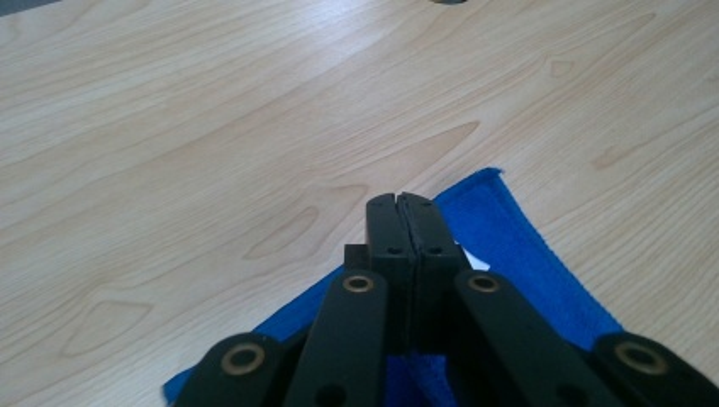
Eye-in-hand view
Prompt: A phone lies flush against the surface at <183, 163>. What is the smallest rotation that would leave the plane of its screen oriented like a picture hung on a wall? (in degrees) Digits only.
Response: 90

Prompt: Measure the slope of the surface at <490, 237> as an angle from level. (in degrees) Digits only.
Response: 2

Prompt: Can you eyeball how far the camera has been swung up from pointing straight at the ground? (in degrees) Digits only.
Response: 27

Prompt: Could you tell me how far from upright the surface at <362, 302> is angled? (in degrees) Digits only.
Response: 47

